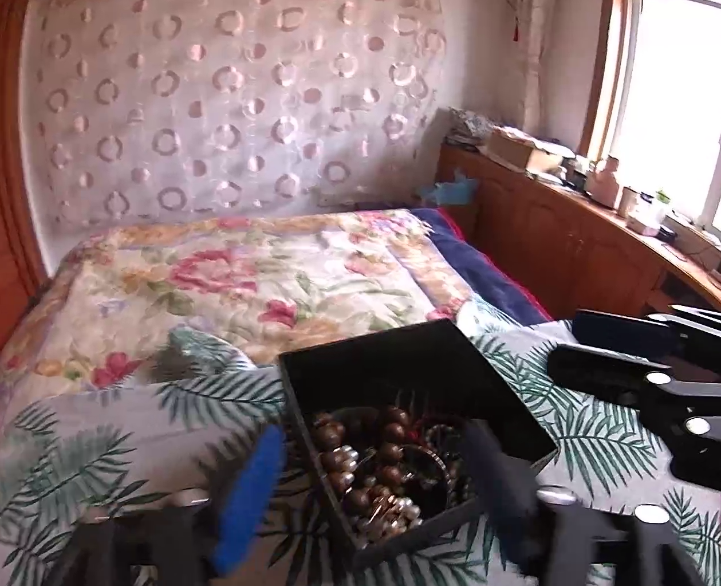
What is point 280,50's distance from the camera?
4.852 ft

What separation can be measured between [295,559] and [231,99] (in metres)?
1.915

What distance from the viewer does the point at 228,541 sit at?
6.2 cm

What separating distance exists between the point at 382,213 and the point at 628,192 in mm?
1097

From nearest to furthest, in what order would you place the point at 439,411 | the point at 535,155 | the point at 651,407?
the point at 651,407
the point at 439,411
the point at 535,155

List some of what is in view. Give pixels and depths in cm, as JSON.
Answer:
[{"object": "floral quilt", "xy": [259, 280], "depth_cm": 92.7}, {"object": "palm-leaf cloth", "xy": [575, 434], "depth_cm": 23.5}, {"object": "black jewelry box", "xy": [413, 440], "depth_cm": 19.8}]

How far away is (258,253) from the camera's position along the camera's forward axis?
1064mm

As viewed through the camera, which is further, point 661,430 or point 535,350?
point 535,350

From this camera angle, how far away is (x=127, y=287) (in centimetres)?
82.9

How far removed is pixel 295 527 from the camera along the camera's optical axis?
169 millimetres

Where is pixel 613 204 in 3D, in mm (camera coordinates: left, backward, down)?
(-1128, -1267, -442)

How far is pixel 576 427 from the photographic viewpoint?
0.241 m

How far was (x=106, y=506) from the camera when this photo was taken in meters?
0.153

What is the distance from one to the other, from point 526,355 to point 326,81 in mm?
1834

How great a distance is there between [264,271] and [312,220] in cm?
40.9

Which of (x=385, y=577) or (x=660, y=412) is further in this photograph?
(x=385, y=577)

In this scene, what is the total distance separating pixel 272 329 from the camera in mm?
745

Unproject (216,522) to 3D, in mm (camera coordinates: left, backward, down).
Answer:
(34, -64, 51)
